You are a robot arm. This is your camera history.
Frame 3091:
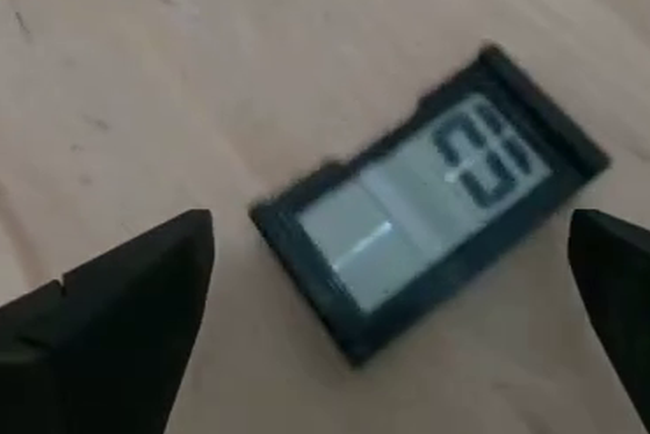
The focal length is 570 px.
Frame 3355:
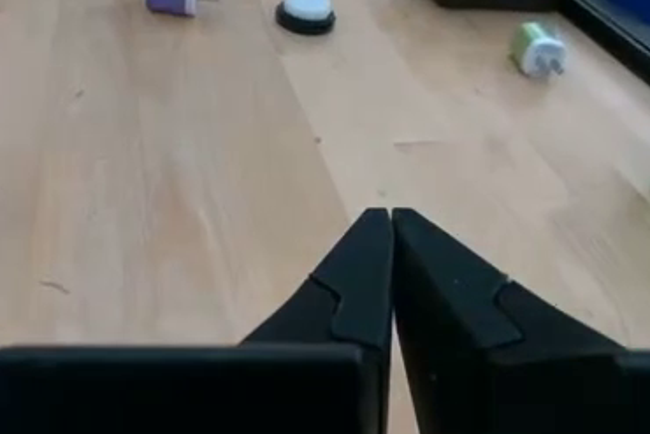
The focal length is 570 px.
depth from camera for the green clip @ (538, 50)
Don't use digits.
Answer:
Forty-two centimetres
